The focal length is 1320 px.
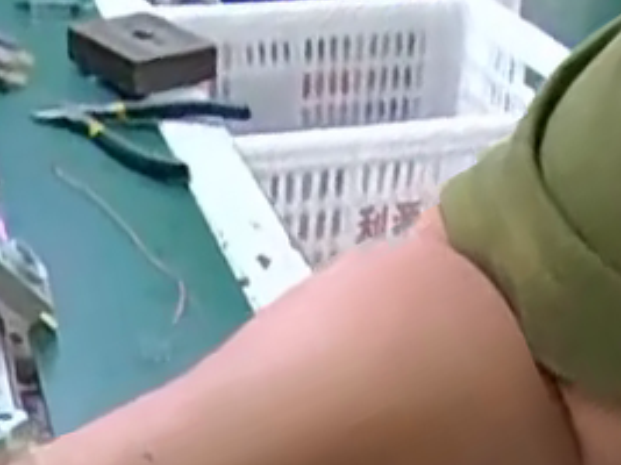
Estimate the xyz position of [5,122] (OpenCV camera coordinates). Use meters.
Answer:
(-0.178, -0.065, 0.772)

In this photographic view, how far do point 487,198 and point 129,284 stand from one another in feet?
0.990

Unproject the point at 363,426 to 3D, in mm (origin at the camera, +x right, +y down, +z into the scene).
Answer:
(10, 37, 252)

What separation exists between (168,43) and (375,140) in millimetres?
342

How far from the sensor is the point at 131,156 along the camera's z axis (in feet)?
2.431

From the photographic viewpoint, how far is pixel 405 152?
1.172m

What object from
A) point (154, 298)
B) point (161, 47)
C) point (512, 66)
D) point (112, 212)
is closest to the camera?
point (154, 298)

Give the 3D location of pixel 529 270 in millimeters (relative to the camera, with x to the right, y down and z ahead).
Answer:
(53, 9, 318)

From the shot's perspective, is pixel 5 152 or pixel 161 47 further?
pixel 161 47

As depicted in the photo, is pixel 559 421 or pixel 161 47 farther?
pixel 161 47

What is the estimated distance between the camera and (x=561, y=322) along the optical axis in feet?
1.036

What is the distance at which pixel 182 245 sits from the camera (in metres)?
0.644

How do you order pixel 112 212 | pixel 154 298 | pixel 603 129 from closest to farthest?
pixel 603 129 < pixel 154 298 < pixel 112 212

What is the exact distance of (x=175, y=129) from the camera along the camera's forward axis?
0.791 m

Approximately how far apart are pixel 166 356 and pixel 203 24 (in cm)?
89.0

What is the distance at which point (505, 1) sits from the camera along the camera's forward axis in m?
1.593

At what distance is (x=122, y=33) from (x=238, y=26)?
59.2 centimetres

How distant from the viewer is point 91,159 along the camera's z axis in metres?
0.725

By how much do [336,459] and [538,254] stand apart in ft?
0.320

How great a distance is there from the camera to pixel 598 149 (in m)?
0.314

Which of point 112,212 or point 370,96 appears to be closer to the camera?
point 112,212

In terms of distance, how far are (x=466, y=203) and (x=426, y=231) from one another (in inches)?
0.54

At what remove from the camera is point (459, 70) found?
5.145 ft
